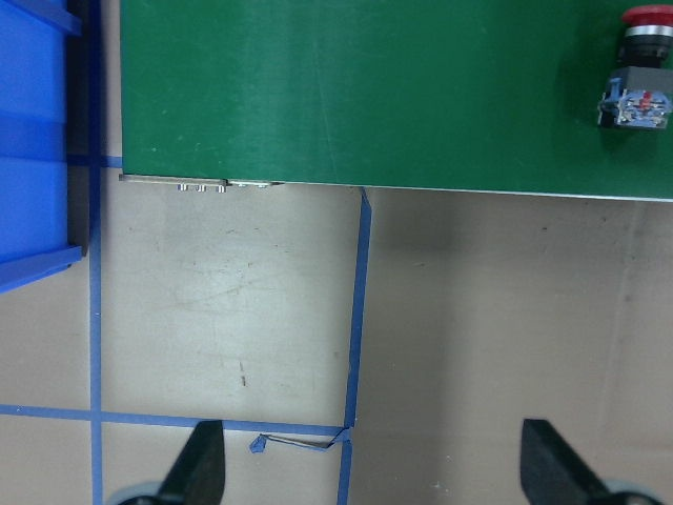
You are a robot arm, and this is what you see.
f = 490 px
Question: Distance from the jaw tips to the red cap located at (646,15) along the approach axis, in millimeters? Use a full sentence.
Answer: Along the gripper's pointing direction, the red cap located at (646,15) lies ahead of the fingertips by 179 millimeters.

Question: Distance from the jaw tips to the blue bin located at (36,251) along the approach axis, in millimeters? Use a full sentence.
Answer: Along the gripper's pointing direction, the blue bin located at (36,251) lies ahead of the fingertips by 226 millimeters.

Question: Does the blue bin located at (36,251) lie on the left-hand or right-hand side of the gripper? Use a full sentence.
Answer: To center on the blue bin located at (36,251), the arm must translate left.

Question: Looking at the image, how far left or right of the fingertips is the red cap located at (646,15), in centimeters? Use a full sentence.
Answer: To line the gripper up with the red cap located at (646,15), it needs to move 18.6 centimeters to the right.

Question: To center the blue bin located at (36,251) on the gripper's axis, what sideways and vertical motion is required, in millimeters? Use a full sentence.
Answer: The alignment correction needed for the blue bin located at (36,251) in the gripper frame is 253 millimeters to the left and 34 millimeters up.

